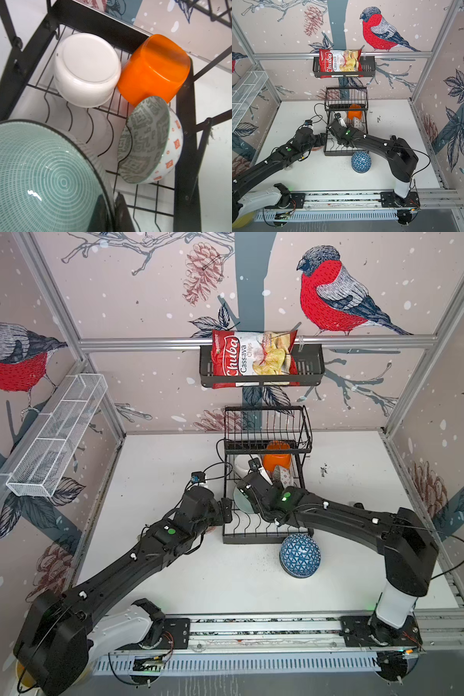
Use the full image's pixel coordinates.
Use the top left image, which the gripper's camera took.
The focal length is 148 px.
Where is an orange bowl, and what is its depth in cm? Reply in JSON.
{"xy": [154, 67], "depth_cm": 21.9}
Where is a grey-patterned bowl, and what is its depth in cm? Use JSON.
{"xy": [147, 140], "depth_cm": 25.6}
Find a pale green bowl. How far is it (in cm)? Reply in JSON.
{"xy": [28, 183], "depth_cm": 13.0}
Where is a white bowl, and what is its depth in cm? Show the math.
Location: (85, 67)
Opposite edges: (54, 68), (120, 73)
Size in pixels = sqrt((120 - 54)^2 + (73 - 68)^2) = 66 px
Real size: about 9.8 cm
Depth = focal length * real size / size in pixels = 148 * 9.8 / 66 = 22.0 cm
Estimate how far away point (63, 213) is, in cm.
12.8
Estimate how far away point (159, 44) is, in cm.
24.0
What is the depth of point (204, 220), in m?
0.265
